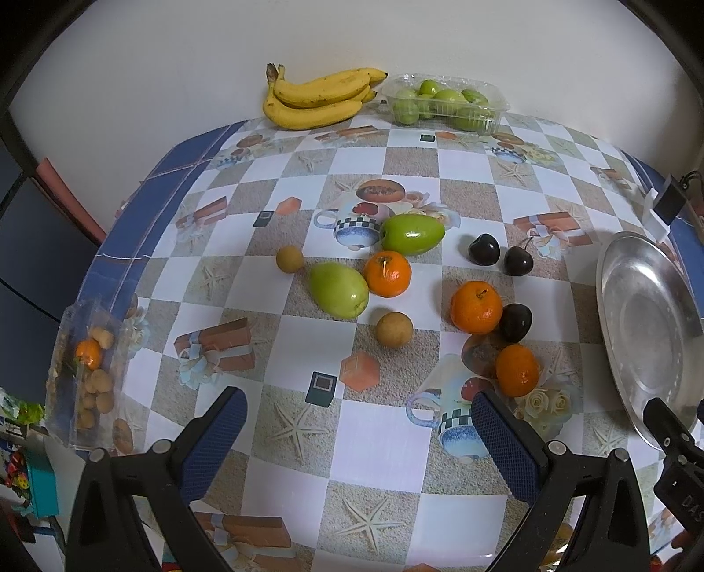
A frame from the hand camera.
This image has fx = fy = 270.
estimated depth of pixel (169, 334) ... 239 millimetres
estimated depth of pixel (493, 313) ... 171 millimetres
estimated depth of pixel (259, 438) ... 185 millimetres
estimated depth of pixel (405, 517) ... 146 millimetres
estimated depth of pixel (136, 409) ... 207 millimetres
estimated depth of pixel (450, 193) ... 261 millimetres
